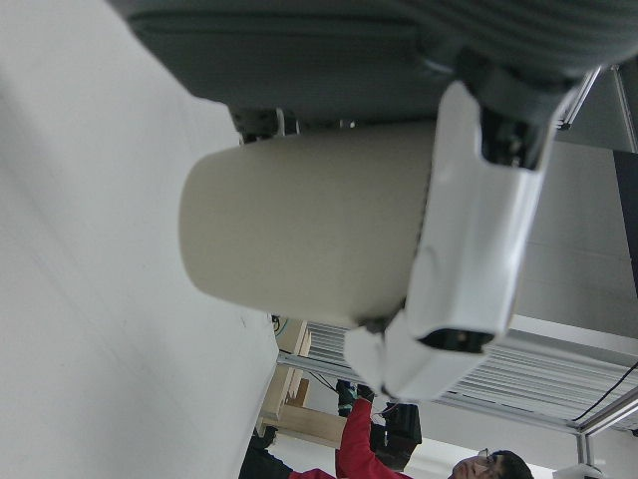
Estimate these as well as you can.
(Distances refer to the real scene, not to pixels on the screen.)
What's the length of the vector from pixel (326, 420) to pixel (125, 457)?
116.0 cm.
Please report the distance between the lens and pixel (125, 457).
59.6 cm.
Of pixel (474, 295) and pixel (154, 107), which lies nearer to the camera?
Pixel (474, 295).
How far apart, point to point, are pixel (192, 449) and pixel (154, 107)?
63.1 cm.
